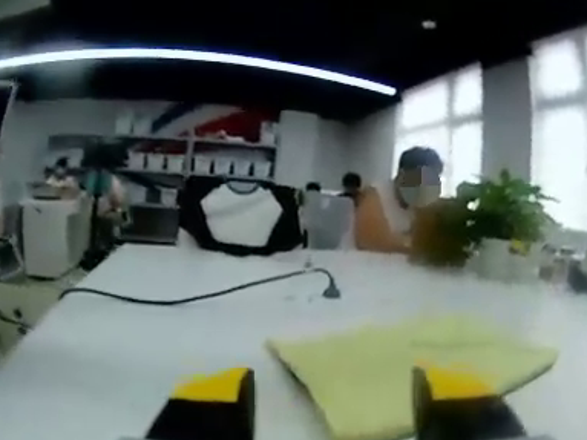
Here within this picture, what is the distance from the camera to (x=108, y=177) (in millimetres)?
3391

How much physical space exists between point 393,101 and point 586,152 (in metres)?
3.258

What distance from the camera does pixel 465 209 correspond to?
3.264 ft

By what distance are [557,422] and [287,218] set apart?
115.7 cm

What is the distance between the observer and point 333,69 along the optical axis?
3.729 m

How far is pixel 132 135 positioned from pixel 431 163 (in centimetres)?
486.9

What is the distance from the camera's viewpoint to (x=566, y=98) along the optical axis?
181.0cm

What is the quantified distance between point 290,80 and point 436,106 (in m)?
2.463

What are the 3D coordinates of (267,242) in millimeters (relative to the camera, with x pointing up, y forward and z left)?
(-87, 1226, 101)

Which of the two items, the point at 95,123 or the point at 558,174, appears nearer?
the point at 558,174

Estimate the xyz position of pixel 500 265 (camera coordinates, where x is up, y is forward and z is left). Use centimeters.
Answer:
(-14.9, 87.7, -66.8)

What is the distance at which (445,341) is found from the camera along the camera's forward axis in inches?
16.26

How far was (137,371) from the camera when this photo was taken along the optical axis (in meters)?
0.297

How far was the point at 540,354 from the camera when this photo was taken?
1.079ft

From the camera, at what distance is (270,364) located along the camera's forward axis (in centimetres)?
35.6

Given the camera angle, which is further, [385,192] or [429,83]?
[429,83]
